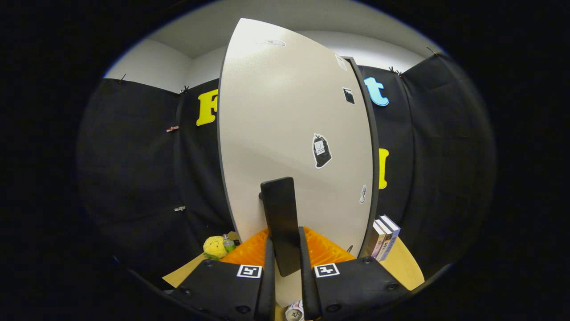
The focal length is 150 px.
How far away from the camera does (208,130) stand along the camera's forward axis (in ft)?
2.872

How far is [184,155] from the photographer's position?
0.873 m

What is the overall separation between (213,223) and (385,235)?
42.61 inches

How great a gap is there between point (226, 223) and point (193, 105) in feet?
3.476

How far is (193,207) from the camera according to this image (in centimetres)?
88.6

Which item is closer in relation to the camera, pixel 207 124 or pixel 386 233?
pixel 386 233

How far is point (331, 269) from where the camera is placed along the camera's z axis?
6.1 centimetres

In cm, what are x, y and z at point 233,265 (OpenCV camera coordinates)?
(-3.4, 7.0, 6.5)

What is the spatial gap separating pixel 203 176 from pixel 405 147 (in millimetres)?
1474

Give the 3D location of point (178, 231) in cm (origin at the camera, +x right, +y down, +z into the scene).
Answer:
(-82.2, 56.0, 76.1)

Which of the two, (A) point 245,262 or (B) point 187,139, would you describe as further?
(B) point 187,139

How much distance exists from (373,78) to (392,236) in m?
1.166

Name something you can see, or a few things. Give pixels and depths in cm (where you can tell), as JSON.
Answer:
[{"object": "light wooden tabletop", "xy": [407, 268]}, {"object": "shoe", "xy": [295, 312]}, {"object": "yellow plush toy", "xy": [215, 246], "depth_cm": 58.4}]

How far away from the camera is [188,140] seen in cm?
86.6

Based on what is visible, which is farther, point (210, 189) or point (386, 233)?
point (210, 189)

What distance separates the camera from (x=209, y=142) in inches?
34.63

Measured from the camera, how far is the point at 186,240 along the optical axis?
2.621 feet

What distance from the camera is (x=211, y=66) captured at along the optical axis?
0.900m
